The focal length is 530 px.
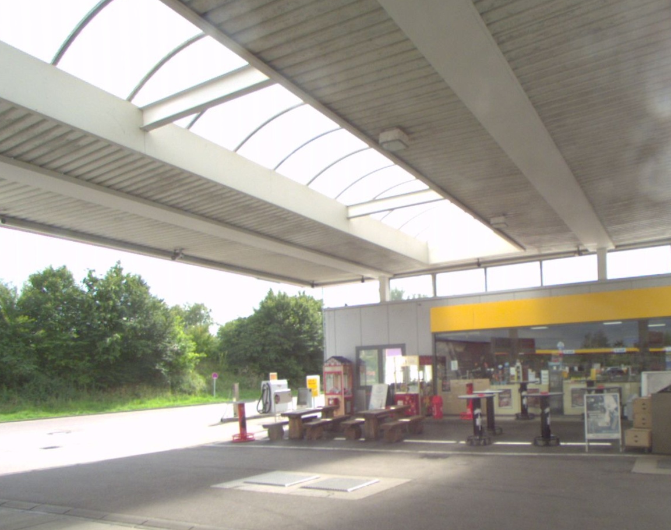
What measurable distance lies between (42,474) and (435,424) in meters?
9.98

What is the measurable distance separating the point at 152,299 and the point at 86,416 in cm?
1026

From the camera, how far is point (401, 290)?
66252 millimetres

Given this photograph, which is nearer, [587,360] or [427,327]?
[427,327]

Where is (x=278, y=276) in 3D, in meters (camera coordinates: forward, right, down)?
(18.58, -1.84, 0.45)

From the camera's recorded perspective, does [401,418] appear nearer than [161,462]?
No

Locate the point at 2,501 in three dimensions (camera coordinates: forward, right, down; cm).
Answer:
(842, -516, 369)

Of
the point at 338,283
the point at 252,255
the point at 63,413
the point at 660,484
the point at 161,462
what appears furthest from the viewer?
the point at 63,413

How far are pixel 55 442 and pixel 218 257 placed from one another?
31.0ft

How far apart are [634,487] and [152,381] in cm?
3305

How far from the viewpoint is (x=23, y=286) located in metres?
30.5

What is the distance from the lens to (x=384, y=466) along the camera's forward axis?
9.85m

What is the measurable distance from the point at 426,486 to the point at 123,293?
29739mm

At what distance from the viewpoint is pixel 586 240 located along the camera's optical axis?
13.1 m

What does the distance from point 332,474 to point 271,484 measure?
134cm

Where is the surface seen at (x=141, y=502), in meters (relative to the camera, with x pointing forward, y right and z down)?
(7.59, -2.82, 3.43)

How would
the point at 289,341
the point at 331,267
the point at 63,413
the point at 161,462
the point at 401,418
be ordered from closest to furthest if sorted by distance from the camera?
the point at 161,462
the point at 401,418
the point at 331,267
the point at 63,413
the point at 289,341

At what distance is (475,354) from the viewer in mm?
20387

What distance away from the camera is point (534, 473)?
8111 mm

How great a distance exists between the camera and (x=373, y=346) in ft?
60.0

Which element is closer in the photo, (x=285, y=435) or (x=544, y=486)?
(x=544, y=486)

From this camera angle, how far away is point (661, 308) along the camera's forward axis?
522 inches

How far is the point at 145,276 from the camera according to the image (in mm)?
36706
